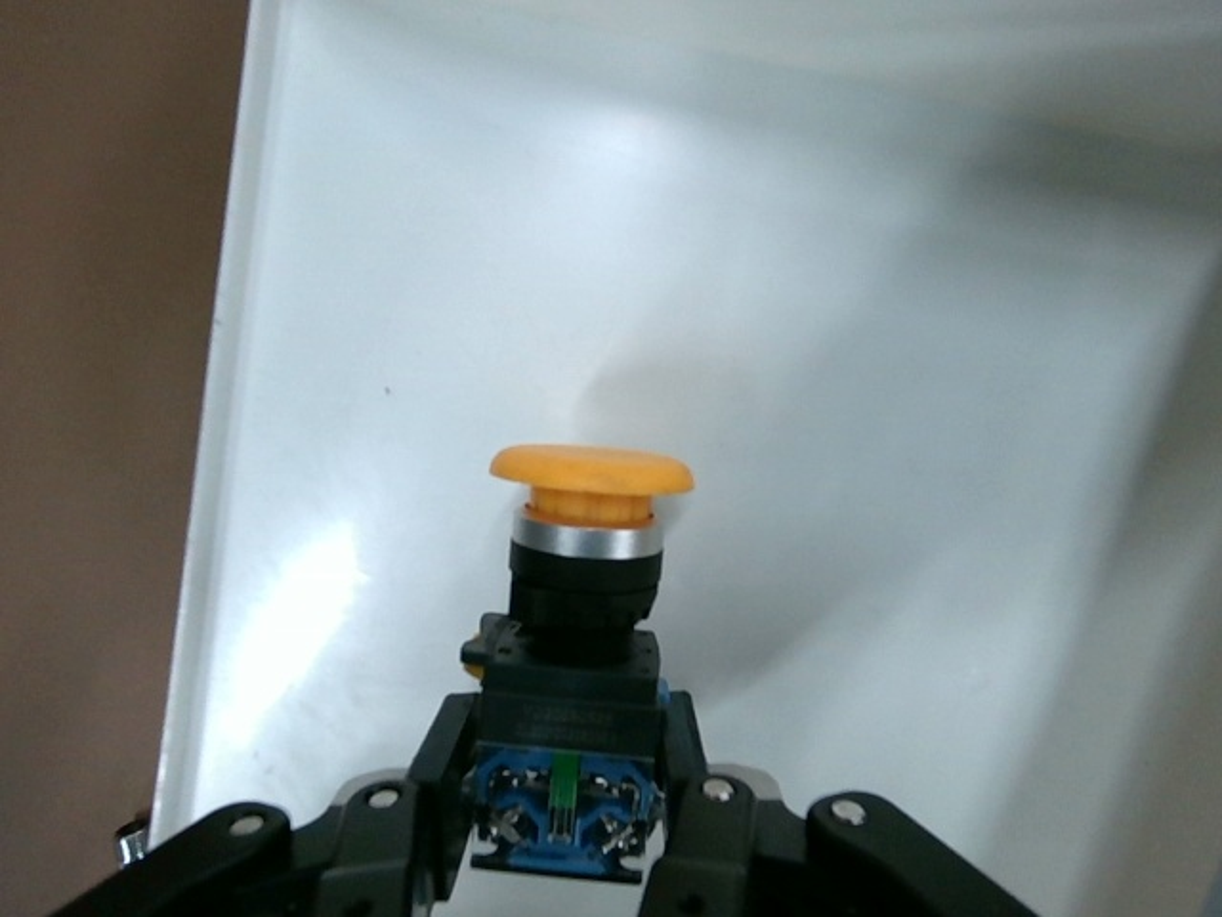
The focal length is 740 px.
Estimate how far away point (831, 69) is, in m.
0.165
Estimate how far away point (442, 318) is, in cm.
17.5
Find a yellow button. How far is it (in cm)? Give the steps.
Position in the image: (583, 486)
Endpoints: (521, 482), (685, 492)
Size in the image = √((685 − 521)² + (492 − 482)²) = 164 px
Physical size ≈ 3.2 cm
Depth = focal length × physical size / size in the image = 740 × 3.2 / 164 = 14.4 cm
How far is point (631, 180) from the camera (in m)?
0.168
